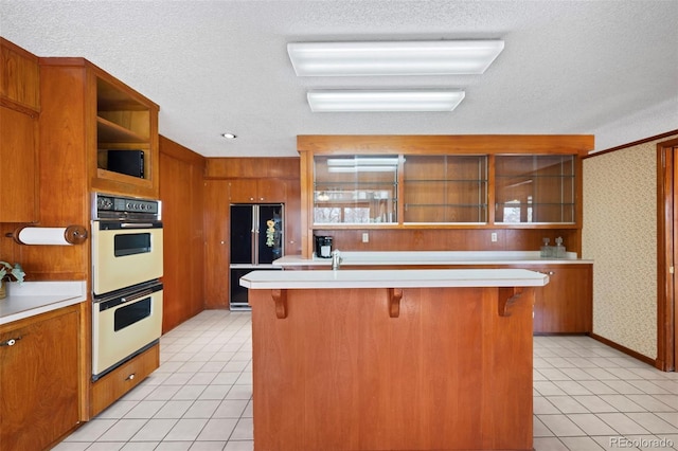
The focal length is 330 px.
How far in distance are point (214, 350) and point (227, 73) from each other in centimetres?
286

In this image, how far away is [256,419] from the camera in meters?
1.91

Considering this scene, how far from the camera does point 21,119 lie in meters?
2.05

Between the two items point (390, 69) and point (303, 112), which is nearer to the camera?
point (390, 69)

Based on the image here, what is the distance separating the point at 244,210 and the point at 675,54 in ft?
16.1

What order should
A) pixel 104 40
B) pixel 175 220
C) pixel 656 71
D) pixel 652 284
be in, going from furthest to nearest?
pixel 175 220
pixel 652 284
pixel 656 71
pixel 104 40

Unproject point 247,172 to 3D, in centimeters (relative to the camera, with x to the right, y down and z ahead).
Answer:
(-147, -86, 529)

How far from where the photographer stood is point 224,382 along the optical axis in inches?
114

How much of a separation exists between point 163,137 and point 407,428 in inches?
160

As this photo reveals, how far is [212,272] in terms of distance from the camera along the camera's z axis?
17.4 feet

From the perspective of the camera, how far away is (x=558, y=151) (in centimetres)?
413

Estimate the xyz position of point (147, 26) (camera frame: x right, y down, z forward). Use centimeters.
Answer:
(-105, -109, 180)

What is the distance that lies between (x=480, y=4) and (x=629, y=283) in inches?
138

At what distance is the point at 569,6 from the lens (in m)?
1.64

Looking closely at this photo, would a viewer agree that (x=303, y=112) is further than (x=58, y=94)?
Yes

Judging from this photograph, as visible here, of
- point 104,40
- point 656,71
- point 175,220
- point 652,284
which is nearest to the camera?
point 104,40

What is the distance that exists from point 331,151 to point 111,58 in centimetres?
240

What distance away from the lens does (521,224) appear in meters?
4.22

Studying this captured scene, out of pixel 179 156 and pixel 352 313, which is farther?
pixel 179 156

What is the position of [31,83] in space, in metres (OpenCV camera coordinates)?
(-1.97, -0.91, 2.10)

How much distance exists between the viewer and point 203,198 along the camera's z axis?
5328mm

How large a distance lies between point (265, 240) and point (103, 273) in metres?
2.99

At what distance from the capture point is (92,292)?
7.25ft
